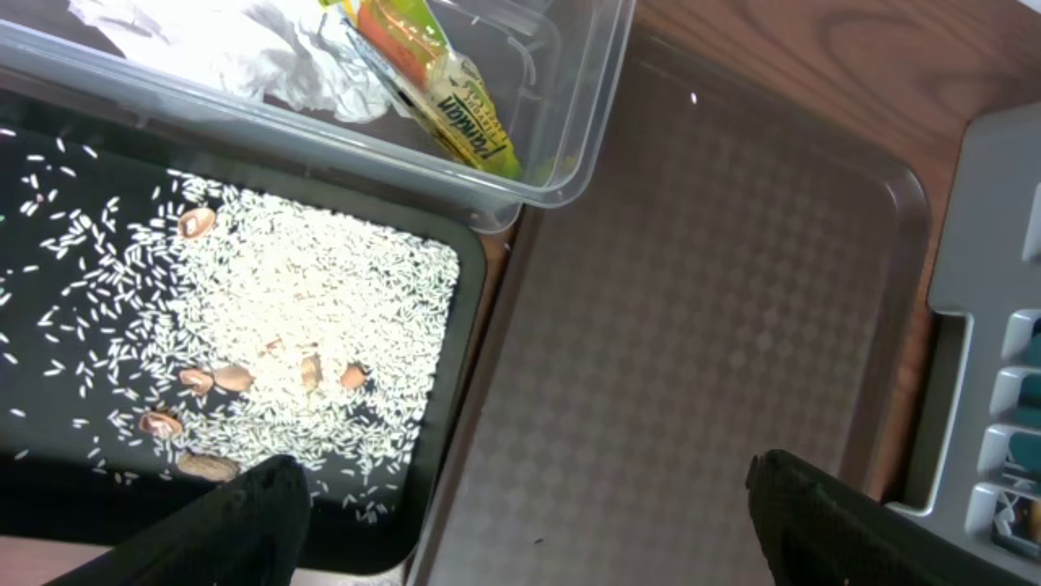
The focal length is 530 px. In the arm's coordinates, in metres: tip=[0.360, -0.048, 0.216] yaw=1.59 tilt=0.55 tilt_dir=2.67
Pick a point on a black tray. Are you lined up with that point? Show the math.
Black tray: at (62, 503)
Spot straight below the gripper: (415, 361)
Gap right in the picture ≈ -0.170 m
Gap up in the picture ≈ -0.067 m
Picture right, in the arm's axes = (cos(yaw), sin(yaw)) = (cos(1.59), sin(1.59)) = (-0.019, 1.000)
Picture up, in the arm's axes = (-sin(yaw), cos(yaw)) = (-1.000, -0.019)
Move = gap right · picture right + gap up · picture up = -0.170 · (-0.019, 1.000) + (-0.067) · (-1.000, -0.019) = (0.070, -0.169) m
Target = tip + move = (0.360, -0.048) + (0.070, -0.169) = (0.430, -0.217) m
Length of the move = √(0.070² + (-0.169)²) = 0.183 m
Lined up (within 0.02 m)? 0.183 ≥ 0.02, so no
